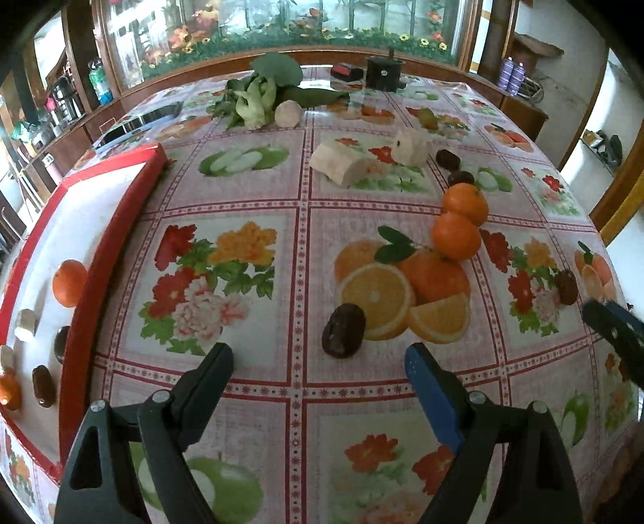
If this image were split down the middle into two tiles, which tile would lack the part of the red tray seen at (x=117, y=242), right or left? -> right
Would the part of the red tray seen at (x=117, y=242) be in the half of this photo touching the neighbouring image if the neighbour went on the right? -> no
